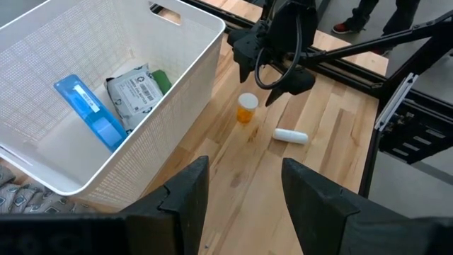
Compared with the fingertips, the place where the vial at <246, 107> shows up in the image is higher.
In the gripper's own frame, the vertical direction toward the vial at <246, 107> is down.
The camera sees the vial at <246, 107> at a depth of 51.1 centimeters.
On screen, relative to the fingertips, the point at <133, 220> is lower.
